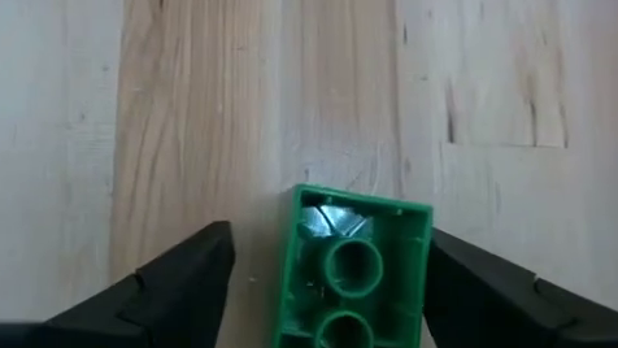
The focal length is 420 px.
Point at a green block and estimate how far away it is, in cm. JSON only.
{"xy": [347, 335], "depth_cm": 8.9}
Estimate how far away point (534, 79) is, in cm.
11.1
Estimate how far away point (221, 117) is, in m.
0.100
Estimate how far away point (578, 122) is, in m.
0.111
